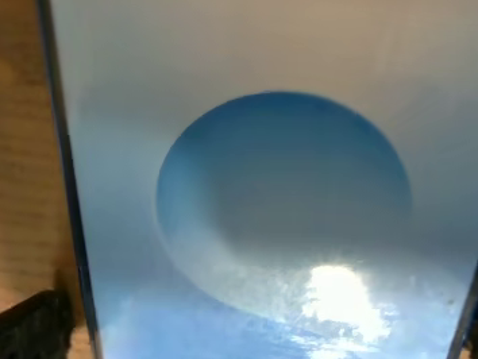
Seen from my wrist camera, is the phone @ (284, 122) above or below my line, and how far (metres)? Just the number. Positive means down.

-0.047

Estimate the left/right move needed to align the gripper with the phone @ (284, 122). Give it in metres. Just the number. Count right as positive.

+0.003

